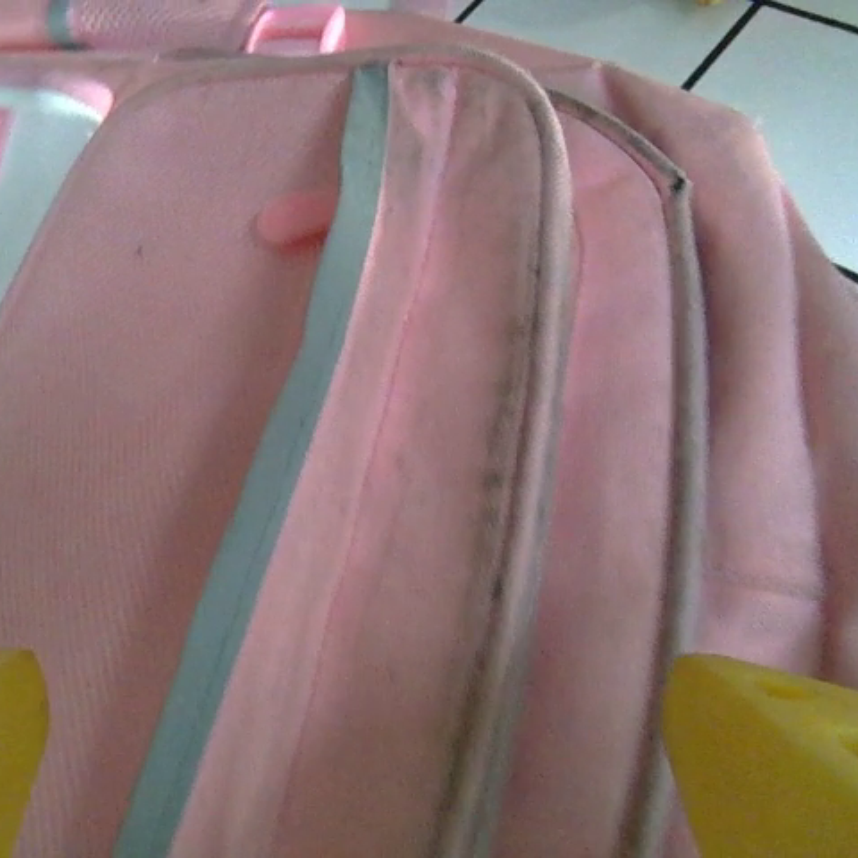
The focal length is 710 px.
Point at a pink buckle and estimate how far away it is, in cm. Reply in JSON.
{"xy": [299, 31], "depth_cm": 24.1}
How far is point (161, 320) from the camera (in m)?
0.160
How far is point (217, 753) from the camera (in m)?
0.116
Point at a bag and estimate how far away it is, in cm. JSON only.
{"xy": [354, 383], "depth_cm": 13.8}
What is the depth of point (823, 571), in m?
0.118
